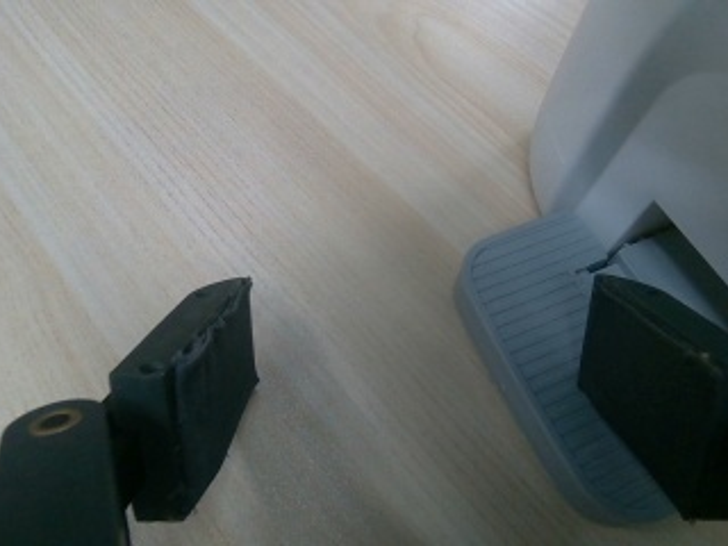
Any grey pedal in view?
Answer:
yes
